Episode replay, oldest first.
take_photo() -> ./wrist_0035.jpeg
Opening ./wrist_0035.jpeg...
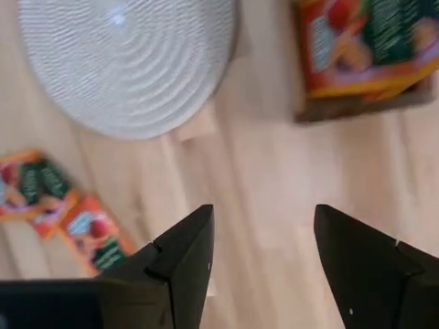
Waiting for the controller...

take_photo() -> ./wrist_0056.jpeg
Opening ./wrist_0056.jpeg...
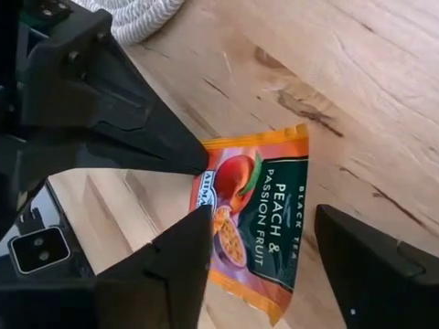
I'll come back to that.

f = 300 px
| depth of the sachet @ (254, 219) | 12 centimeters. |
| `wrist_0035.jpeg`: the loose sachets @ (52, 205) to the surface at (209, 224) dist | 26 centimeters. |
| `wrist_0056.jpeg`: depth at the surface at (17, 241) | 30 centimeters. |
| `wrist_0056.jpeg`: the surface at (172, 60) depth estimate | 16 centimeters. |
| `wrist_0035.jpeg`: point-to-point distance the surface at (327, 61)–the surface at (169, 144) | 14 centimeters. |
